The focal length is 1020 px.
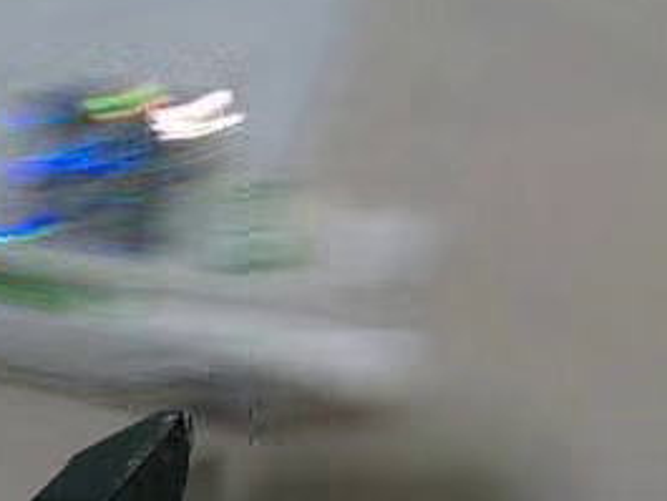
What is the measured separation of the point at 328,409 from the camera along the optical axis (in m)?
0.132

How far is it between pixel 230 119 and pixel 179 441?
0.062 metres

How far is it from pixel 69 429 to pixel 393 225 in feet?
0.168

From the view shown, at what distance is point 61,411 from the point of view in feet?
0.440

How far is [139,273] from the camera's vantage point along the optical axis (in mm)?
137

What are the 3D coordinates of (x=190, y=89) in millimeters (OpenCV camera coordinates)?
(-21, -24, 157)

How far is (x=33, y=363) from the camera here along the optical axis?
0.133 m

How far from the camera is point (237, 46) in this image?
0.534 ft

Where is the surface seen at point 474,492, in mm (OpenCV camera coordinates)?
(18, 31, 129)

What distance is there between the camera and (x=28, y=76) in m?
0.158

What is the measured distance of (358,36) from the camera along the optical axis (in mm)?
166

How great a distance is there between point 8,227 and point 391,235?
0.172 feet

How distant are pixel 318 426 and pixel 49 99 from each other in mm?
64

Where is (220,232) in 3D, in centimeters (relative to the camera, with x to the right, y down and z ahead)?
(-1.5, -0.2, 14.2)

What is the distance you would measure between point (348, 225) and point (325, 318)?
0.61 inches

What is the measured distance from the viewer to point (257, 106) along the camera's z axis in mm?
155

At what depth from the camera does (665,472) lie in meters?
0.127
